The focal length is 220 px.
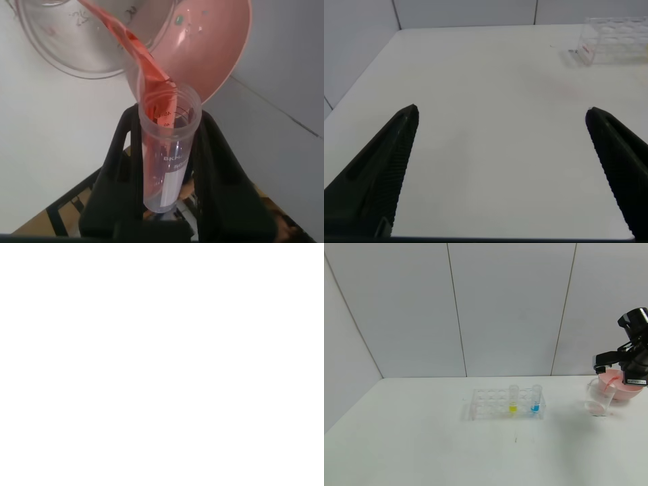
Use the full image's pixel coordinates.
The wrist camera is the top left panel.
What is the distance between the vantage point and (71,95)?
0.794ft

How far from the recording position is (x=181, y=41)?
0.280 m

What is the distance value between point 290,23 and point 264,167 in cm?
31.3

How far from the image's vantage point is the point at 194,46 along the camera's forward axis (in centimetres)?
28.8

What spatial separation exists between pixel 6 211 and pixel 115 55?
26.9cm

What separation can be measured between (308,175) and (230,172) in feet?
1.358

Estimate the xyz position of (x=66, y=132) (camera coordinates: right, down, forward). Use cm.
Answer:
(-12.3, 1.3, 27.3)

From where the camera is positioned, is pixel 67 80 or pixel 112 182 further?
pixel 67 80

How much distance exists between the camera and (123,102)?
0.997 feet

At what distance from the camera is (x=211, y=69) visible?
0.962ft

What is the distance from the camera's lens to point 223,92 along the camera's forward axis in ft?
1.605

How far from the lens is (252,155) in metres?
0.506

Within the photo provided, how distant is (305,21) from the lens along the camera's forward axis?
261mm

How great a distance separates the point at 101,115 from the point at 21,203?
0.179 meters

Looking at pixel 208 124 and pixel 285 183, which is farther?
pixel 285 183

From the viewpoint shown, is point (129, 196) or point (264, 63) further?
point (264, 63)

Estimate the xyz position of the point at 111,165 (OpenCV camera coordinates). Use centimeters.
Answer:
(-2.0, 1.8, 8.6)
